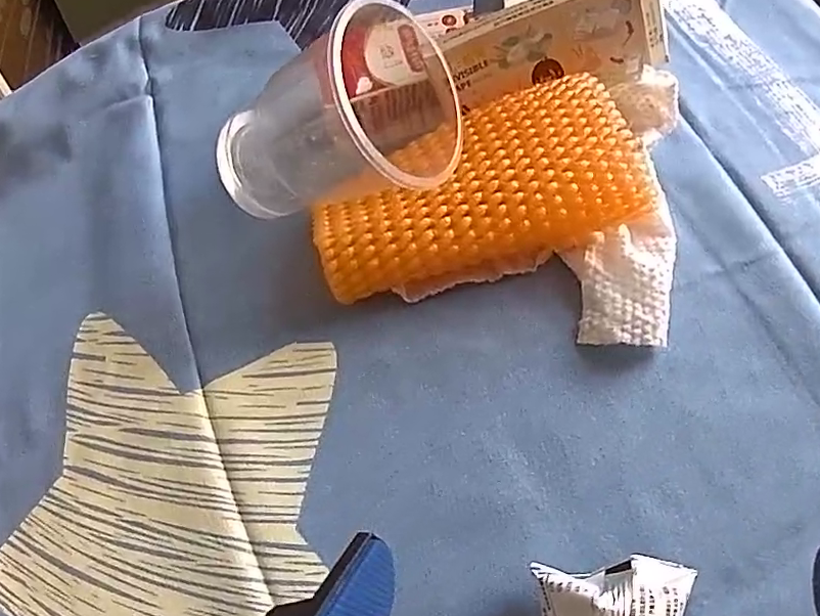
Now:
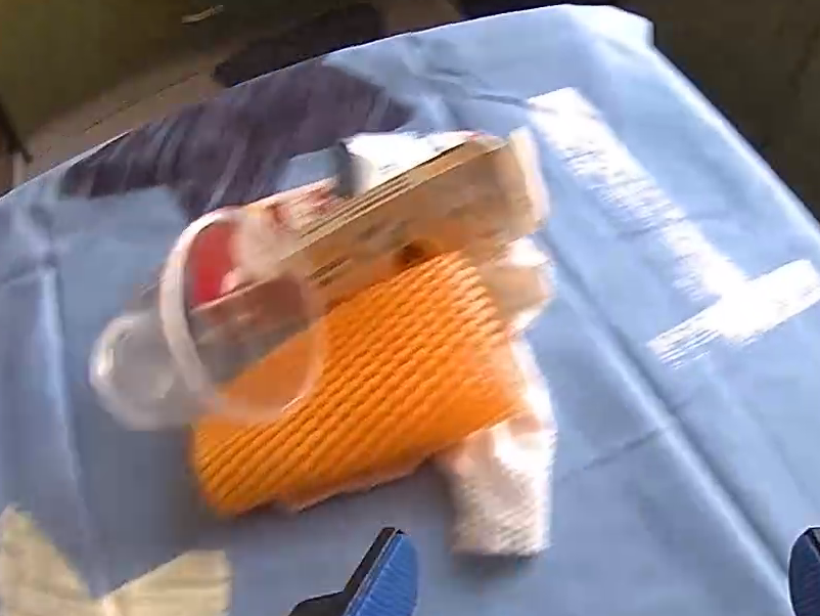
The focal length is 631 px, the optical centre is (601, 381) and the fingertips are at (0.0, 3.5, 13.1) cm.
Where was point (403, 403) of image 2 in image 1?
[537, 195]
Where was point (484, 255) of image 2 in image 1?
[614, 78]
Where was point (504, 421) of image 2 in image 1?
[631, 222]
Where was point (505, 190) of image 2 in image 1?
[643, 19]
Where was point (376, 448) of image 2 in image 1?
[508, 235]
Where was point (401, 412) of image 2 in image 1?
[535, 203]
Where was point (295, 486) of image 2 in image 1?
[416, 276]
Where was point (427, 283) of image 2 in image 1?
[560, 96]
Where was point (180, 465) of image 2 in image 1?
[296, 252]
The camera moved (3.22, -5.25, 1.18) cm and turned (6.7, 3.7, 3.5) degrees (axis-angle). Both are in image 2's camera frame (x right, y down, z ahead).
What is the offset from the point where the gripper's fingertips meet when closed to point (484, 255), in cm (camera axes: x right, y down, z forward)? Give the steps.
Match in image 1: (614, 78)
Lens distortion: too large to triangulate
Depth by eye ≈ 27.2 cm
Right of the camera ≈ -5.2 cm
Down from the camera ≈ -5.6 cm
Offset = (right, down, depth) − fingertips = (-5.2, -5.6, 27.2) − (0.0, 3.5, 13.1) = (-5.2, -9.1, 14.1) cm
Between the fingers? no
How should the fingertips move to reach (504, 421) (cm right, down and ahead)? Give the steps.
Match in image 1: (631, 222)
Lens distortion: small
With the camera's turn undone = (631, 222) rotated by (-6.7, -3.7, -3.5) degrees = (583, 298)
Disparity in y = 298 − 421 = -123 px
Pixels from centre = 298 − 381 = -83 px
Depth = (focal length × move down − pixels from centre × move ahead) / disparity = (631 × (-5.25) − (-83) × 1.18) / (-123) = (-3312.75 − (-97.94)) / (-123) = -3214.81 / (-123) = 26.1 cm
Right of the camera = (x − centre x) × depth / focal length = (504 − 601) × 26.1 / 631 = -4.0 cm
Down from the camera = (y − centre y) × depth / focal length = (421 − 381) × 26.1 / 631 = 1.7 cm
Offset = (right, down, depth) − fingertips = (-4.0, 1.7, 26.1) − (0.0, 3.5, 13.1) = (-4.0, -1.8, 13.0) cm
Between the fingers? no
